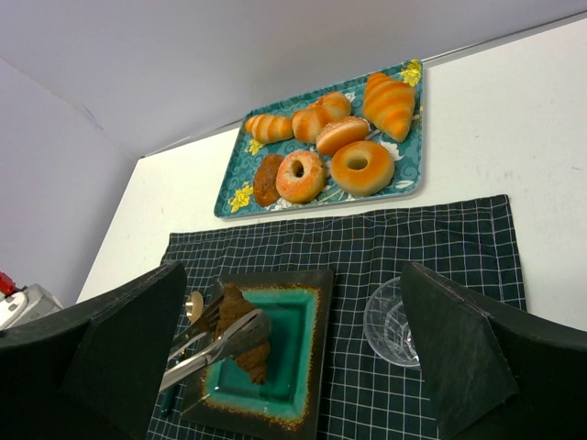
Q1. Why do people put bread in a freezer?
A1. To keep it from going stale or mouldy

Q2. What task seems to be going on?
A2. Tongs are being used to move a piece of bread at a green and brown plate.

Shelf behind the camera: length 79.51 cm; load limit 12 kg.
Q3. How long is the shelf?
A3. 79.51 cm

Q4. Depth check: which is nearer the camera, the dark brown bread at (x=255, y=359) or point (x=40, y=181)? Tell me briefly.
A4. The dark brown bread at (x=255, y=359) is closer.

Q5. Can you tell how far the reddish roll at (x=268, y=179) is from the camera? Tell me briefly.
A5. Estimated at 62.1 cm.

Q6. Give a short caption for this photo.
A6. Gripper view of a table with breads and tongs

Q7. Which one is closer to the lens, point (x=391, y=21) or the teal plate at (x=295, y=353), in this image? Tell me briefly.
A7. The teal plate at (x=295, y=353).

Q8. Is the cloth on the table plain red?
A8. No, the cloth is dark with a light checked pattern.

